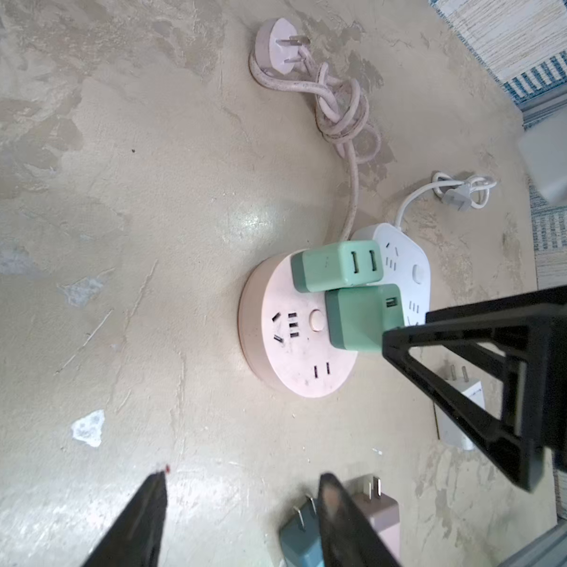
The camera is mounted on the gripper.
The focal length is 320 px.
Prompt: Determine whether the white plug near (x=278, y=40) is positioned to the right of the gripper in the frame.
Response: Yes

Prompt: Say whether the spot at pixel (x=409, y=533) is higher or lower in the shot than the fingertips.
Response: Lower

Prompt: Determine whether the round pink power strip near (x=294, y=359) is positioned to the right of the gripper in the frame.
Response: Yes

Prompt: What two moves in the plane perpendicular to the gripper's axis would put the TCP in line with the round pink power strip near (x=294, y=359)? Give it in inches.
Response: 1.4 in to the right, 2.3 in down

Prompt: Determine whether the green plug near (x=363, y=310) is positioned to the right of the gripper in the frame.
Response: Yes

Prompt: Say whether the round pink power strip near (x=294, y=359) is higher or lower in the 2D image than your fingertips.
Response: Higher

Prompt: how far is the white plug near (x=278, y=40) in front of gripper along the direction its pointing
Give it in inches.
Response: 9.3 in

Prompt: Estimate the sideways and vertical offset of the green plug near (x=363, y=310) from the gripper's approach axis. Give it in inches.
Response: 3.2 in to the right, 1.0 in down

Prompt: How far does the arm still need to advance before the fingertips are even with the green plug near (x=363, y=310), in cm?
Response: 11.5 cm

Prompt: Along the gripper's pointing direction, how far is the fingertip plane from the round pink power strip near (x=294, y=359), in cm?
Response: 10.7 cm

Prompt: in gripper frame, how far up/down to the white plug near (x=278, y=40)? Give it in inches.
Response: 5.1 in up

